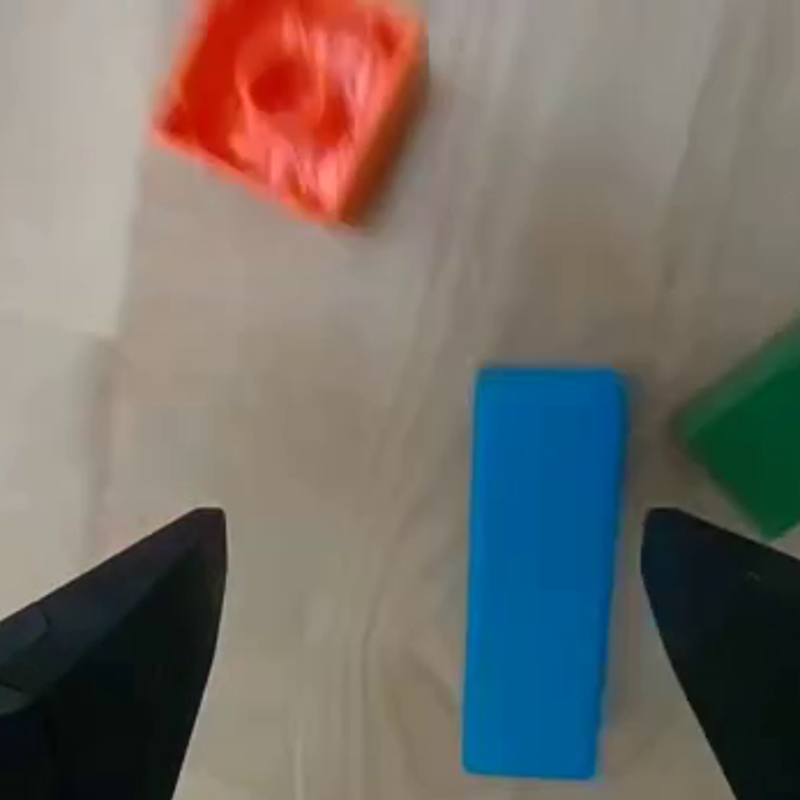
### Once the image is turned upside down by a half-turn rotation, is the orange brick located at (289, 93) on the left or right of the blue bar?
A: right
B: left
A

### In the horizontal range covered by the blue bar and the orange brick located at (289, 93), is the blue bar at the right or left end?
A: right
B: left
A

